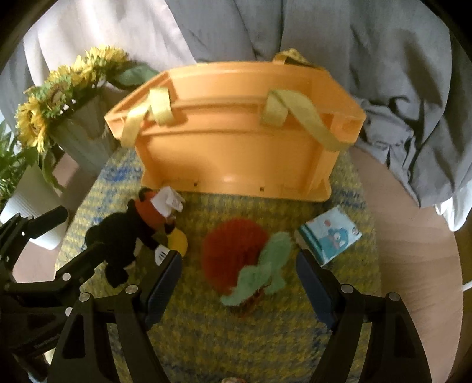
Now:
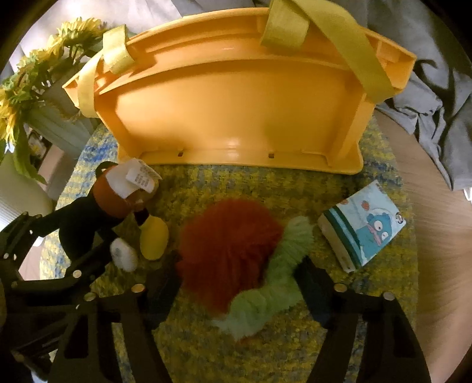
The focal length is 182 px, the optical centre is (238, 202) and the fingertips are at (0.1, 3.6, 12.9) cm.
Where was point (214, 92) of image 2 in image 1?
[225, 145]
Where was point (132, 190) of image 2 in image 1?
[170, 211]
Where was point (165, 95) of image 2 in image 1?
[190, 143]
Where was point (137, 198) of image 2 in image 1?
[172, 217]
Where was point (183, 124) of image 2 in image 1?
[200, 164]
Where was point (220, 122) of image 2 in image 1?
[227, 164]
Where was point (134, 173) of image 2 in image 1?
[171, 198]
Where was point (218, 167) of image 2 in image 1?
[223, 196]
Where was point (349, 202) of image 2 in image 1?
[315, 220]
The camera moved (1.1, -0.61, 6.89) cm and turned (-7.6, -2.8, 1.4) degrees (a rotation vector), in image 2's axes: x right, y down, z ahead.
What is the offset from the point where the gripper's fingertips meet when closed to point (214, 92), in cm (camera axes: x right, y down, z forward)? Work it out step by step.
Same point in image 1: (225, 145)
Lens distortion: too large to triangulate
Depth by eye ≈ 11.5 cm
Right of the camera ≈ -1.7 cm
Down from the camera ≈ -8.1 cm
From the fingertips = (right, down, depth) - fingertips = (-1.7, -8.1, 11.5) - (0.1, 3.6, 12.9) = (-1.8, -11.7, -1.4) cm
Between the fingers? no
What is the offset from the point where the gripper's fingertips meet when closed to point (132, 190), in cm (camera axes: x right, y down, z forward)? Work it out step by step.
Same point in image 1: (170, 211)
Lens distortion: too large to triangulate
Depth by eye ≈ 11.5 cm
Right of the camera ≈ -7.6 cm
Down from the camera ≈ -0.8 cm
From the fingertips = (right, down, depth) - fingertips = (-7.6, -0.8, 11.5) - (0.1, 3.6, 12.9) = (-7.7, -4.4, -1.4) cm
Between the fingers? no
